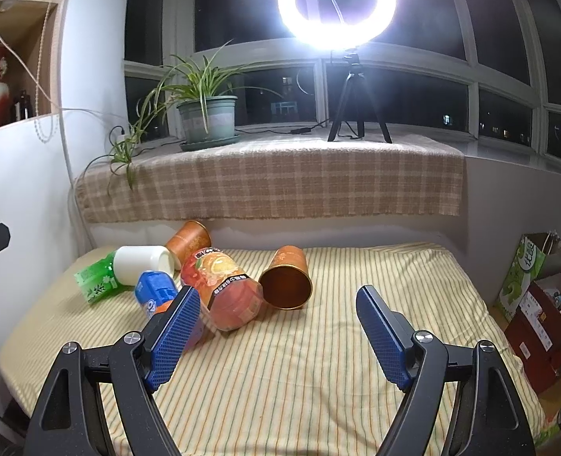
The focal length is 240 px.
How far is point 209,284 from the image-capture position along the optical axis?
267 mm

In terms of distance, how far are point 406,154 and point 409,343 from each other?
395mm

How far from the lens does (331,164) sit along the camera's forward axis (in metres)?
0.40

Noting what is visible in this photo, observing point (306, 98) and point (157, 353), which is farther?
point (306, 98)

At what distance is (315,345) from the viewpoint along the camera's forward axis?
262 millimetres

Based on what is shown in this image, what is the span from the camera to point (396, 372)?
0.06 meters

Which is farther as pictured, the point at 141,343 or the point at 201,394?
the point at 201,394

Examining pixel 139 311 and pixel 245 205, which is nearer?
pixel 139 311

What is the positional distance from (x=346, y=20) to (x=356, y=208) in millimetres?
402

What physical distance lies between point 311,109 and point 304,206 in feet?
2.69

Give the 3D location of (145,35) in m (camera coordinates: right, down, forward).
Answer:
(-0.650, -0.924, 0.741)

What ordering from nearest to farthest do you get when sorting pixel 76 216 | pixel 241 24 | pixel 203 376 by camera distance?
pixel 203 376, pixel 76 216, pixel 241 24

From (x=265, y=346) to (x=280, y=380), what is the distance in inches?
2.06

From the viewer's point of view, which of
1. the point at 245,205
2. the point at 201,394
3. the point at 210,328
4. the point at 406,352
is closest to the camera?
the point at 406,352

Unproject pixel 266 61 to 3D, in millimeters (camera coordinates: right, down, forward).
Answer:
(-65, -771, 922)

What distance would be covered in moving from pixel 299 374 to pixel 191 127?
51.8cm

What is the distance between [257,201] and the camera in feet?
1.45

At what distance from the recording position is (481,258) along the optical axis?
456mm

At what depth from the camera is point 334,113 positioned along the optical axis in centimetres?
102.7

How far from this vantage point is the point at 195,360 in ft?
0.81

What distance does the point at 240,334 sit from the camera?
28.6cm

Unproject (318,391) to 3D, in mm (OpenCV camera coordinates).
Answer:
(39, 168, 204)

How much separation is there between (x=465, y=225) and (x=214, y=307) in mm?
527
